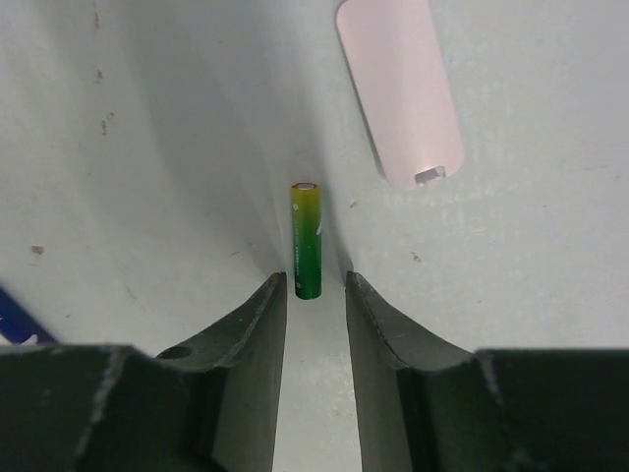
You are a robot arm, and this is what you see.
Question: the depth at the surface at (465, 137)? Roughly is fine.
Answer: About 0.13 meters.

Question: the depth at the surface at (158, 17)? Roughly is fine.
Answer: About 0.11 meters.

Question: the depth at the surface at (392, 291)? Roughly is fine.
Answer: About 0.16 meters.

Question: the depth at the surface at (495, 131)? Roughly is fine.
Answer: About 0.13 meters.

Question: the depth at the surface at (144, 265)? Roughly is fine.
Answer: About 0.15 meters.

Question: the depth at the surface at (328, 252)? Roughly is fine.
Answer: About 0.15 meters.

